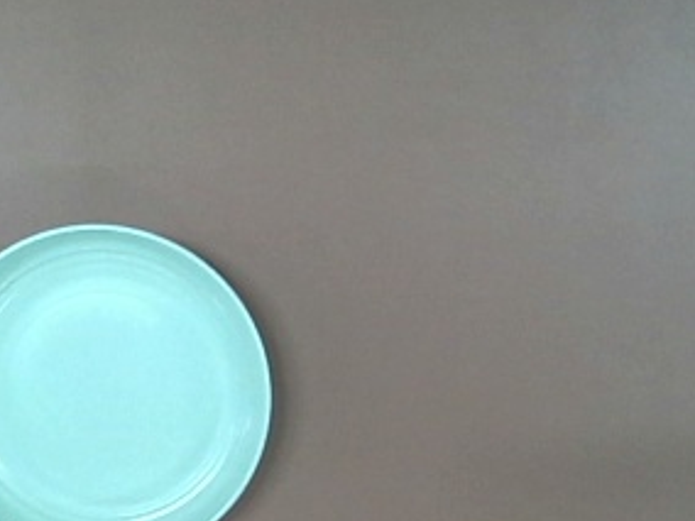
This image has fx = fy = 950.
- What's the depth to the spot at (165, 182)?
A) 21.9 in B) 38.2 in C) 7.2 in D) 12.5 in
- A
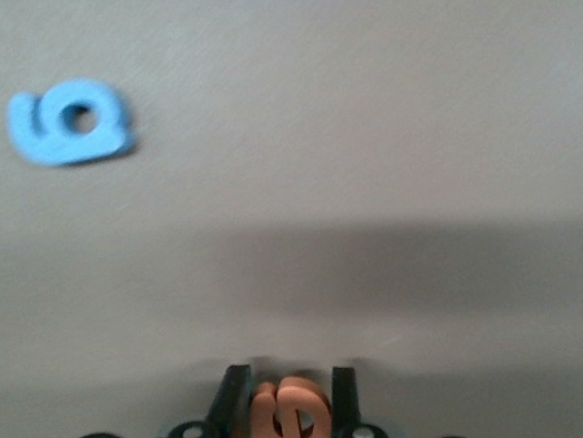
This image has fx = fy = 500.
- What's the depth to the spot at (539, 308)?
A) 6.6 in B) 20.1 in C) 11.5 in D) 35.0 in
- A
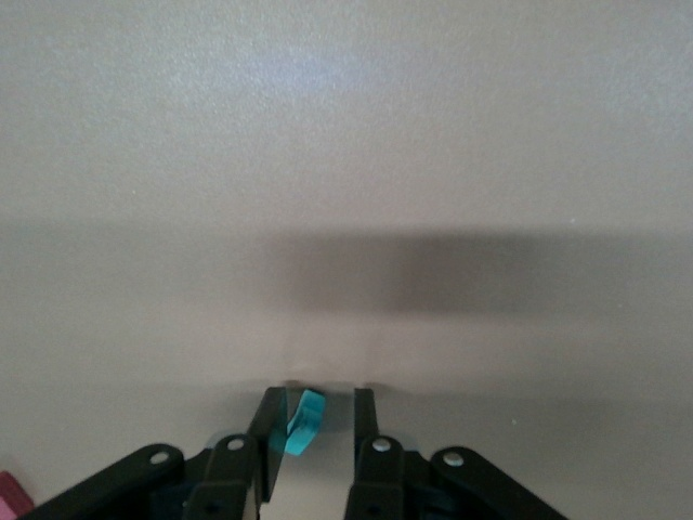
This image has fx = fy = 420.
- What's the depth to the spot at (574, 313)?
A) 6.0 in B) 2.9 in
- A
